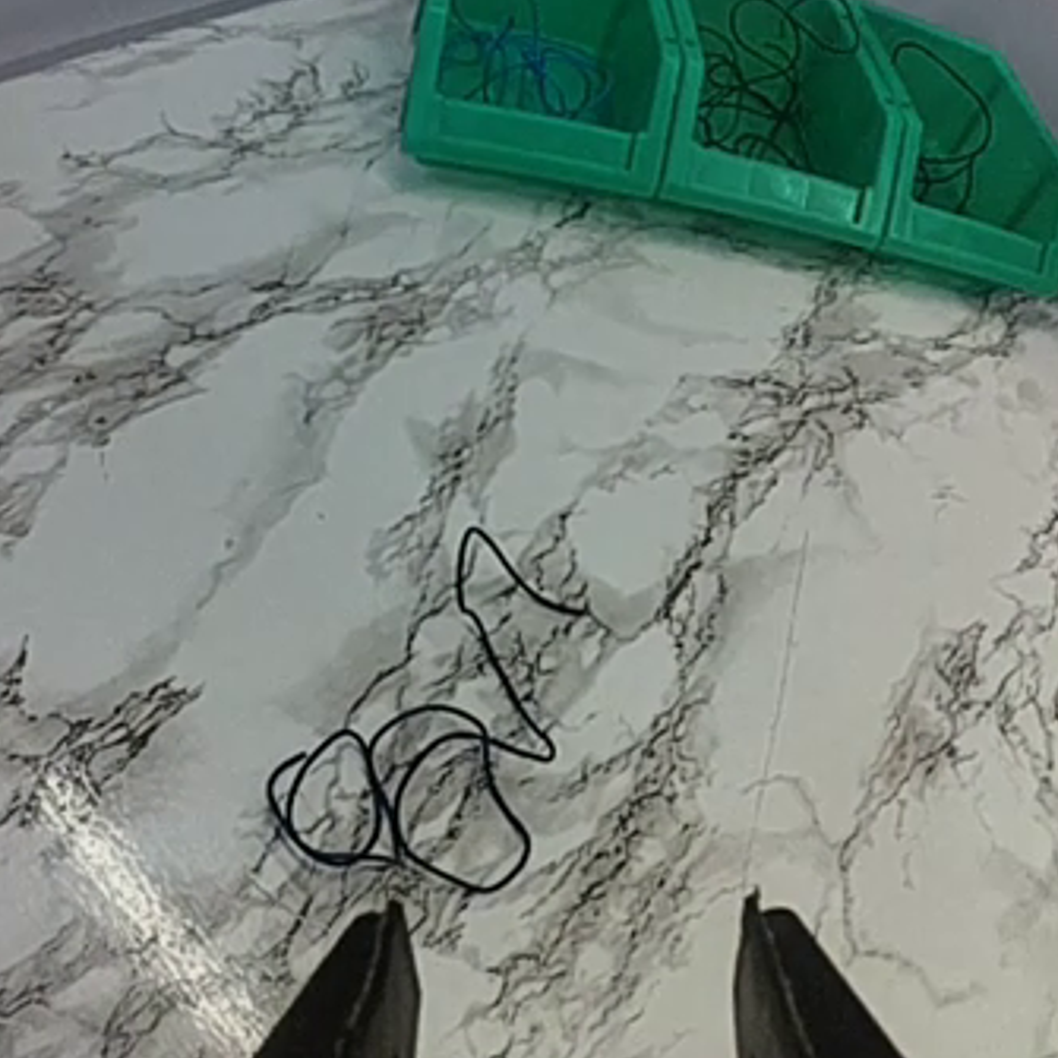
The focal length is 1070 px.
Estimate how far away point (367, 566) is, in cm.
35.5
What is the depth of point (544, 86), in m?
0.57
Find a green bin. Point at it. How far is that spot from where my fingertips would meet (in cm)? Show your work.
Where the fingertips would meet: pixel (576, 960), depth: about 9.3 cm
Green bin: pixel (551, 52), depth: about 59.5 cm
Ahead = object depth - fingertip depth = 59.5 - 9.3 = 50.2 cm
Right of the fingertips: about -1.0 cm
Down from the fingertips: about -25.8 cm
Total distance = sqrt(ahead^2 + right^2 + down^2) = sqrt(50.2^2 + (-1.0)^2 + (-25.8)^2) = 56.5 cm
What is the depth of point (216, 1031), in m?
0.24
